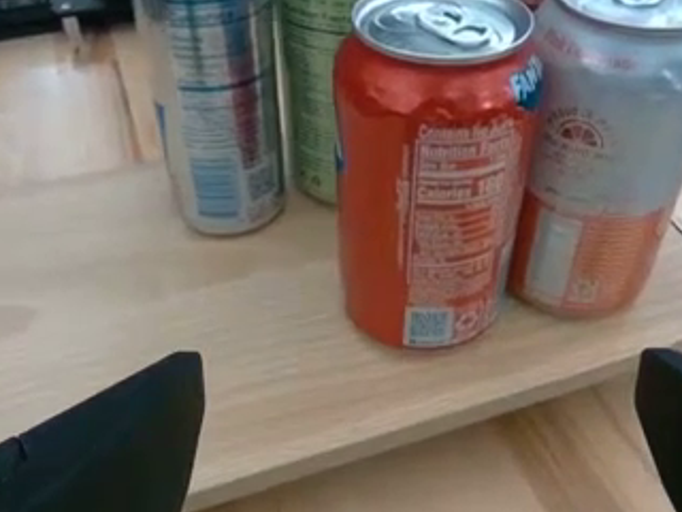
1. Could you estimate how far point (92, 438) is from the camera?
0.076m
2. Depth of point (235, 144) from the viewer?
0.291m
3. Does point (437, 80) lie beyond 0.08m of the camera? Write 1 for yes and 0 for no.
1
